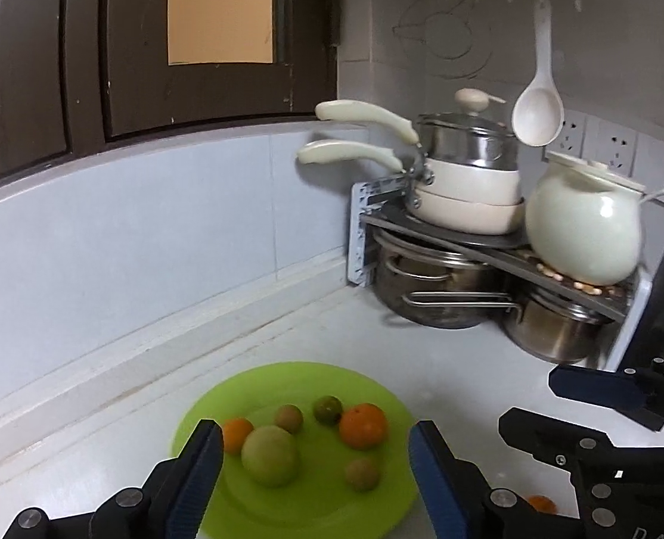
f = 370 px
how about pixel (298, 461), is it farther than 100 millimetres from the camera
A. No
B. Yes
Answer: B
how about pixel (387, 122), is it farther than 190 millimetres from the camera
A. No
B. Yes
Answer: B
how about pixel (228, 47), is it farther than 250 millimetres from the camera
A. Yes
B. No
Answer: A
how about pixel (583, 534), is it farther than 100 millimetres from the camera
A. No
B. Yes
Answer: A
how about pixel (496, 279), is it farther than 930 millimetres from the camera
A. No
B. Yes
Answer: A
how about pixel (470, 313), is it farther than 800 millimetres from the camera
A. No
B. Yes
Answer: A
